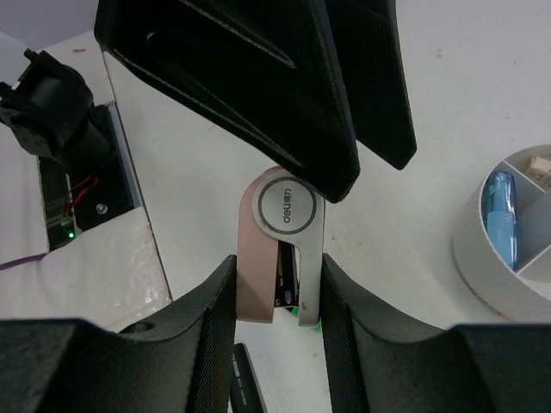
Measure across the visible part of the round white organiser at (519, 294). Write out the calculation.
Physical size: about 13.3 cm
Edge pixels: (501, 162), (501, 312)
Size in pixels = 312 - 162 = 150 px
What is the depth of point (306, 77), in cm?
8.5
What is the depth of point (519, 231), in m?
0.280
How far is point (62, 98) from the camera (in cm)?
34.4
